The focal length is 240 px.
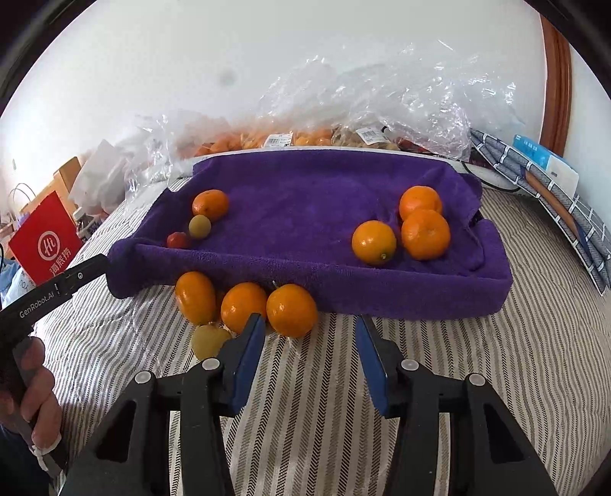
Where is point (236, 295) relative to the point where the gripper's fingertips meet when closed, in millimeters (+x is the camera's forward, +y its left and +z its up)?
(19, 49, 13)

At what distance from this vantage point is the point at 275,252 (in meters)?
0.209

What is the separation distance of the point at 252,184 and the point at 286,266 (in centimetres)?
19.8

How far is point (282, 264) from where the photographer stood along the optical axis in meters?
0.150

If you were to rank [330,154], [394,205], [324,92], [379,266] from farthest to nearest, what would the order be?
1. [324,92]
2. [330,154]
3. [394,205]
4. [379,266]

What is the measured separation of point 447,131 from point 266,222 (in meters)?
0.299

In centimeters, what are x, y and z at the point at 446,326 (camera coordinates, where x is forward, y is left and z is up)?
(14.6, -10.0, -4.9)

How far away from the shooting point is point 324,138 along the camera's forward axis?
0.367m

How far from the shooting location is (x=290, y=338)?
0.154 m

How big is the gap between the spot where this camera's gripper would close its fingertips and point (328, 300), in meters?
0.031

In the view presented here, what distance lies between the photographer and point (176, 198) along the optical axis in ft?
0.809

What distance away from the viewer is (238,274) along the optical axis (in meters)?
0.160

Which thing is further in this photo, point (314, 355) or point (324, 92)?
point (324, 92)

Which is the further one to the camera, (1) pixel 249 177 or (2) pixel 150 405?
(1) pixel 249 177

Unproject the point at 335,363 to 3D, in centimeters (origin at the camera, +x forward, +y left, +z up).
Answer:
(13.8, -1.6, -6.5)

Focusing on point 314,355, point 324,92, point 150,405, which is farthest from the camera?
point 324,92

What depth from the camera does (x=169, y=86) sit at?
1.143ft

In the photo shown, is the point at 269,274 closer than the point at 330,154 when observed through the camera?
Yes

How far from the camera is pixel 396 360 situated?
73mm

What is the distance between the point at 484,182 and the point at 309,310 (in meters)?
0.304

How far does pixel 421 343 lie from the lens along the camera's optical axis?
140 millimetres

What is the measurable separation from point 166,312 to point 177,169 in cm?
27.5

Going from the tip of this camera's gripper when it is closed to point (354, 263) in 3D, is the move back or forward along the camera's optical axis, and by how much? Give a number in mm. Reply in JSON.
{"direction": "forward", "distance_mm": 60}

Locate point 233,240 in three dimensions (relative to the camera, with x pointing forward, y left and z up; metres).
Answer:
(0.226, 0.076, 0.019)

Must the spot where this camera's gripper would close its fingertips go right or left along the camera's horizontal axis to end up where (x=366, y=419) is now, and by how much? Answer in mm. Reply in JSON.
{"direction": "right", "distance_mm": 32}

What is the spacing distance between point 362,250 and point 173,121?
0.354 meters

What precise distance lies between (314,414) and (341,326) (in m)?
0.063
